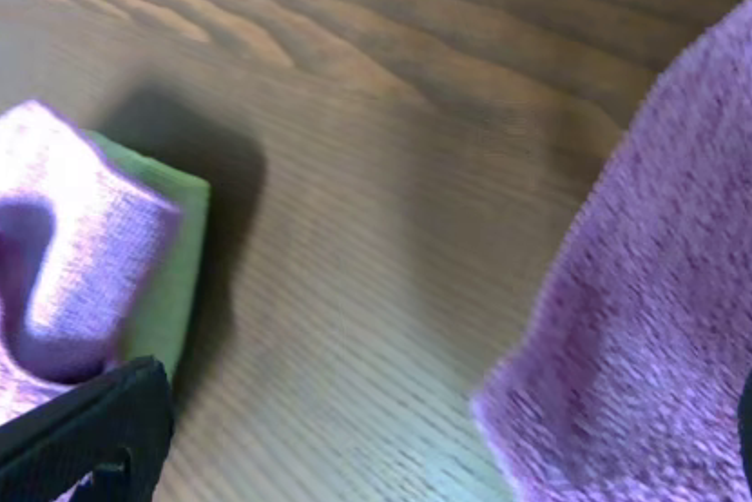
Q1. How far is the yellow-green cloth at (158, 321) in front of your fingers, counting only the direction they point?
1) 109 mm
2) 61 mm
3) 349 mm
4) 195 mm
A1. 1

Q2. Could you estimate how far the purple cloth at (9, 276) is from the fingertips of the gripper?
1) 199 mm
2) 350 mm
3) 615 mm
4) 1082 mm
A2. 1

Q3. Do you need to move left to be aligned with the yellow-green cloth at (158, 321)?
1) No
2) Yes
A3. 2

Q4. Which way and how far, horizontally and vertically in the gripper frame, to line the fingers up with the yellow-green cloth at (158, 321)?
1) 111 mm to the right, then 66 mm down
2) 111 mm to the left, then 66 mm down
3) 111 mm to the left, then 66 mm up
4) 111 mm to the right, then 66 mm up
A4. 2

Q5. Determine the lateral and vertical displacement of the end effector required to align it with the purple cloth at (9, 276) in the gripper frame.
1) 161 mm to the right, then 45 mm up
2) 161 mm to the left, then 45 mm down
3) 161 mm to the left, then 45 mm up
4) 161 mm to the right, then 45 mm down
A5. 2

